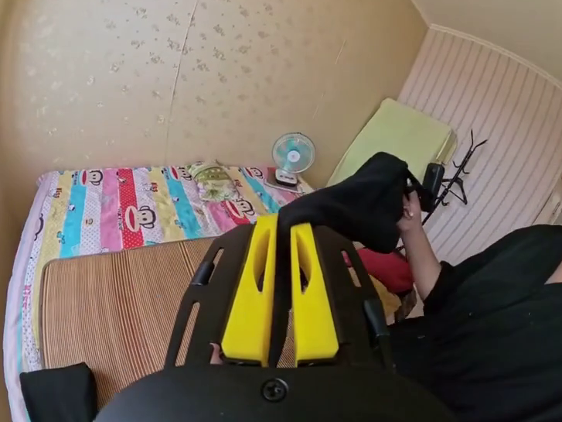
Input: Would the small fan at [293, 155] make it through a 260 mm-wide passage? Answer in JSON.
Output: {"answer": false}
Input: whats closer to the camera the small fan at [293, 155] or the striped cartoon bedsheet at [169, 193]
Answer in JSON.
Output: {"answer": "striped cartoon bedsheet"}
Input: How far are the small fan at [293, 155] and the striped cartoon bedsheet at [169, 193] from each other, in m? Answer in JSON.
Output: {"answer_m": 1.077}
